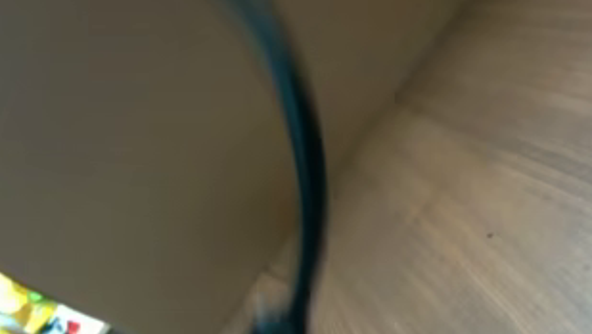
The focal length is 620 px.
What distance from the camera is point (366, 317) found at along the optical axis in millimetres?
641

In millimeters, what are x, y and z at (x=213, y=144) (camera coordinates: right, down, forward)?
(-107, -27, 871)

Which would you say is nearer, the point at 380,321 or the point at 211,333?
the point at 380,321

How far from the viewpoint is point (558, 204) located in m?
0.50

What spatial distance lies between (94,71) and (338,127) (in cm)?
31.9

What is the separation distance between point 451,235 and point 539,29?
10.08 inches

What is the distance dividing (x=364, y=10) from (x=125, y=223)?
0.43 meters

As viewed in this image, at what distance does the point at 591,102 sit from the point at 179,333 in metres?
0.67

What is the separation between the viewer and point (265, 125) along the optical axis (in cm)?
87.5

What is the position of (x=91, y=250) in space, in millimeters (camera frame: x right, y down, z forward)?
(-274, 115, 883)

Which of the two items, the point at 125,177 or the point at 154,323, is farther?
the point at 154,323

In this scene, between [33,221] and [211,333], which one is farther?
[211,333]

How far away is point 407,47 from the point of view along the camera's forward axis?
88.0 cm

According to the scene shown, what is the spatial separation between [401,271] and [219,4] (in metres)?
0.42

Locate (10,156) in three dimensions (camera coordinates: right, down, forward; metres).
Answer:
(-0.351, -0.010, 0.839)

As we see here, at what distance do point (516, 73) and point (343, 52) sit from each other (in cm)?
27.4

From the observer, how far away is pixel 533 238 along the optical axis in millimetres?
499

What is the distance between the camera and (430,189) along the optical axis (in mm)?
679

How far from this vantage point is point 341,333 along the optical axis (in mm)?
663

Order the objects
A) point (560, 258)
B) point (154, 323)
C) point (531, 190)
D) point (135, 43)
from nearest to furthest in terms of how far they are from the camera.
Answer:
point (560, 258) < point (531, 190) < point (135, 43) < point (154, 323)

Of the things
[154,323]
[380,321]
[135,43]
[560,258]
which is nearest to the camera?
[560,258]

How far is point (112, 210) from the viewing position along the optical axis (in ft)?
2.87

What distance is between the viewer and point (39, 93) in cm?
82.7
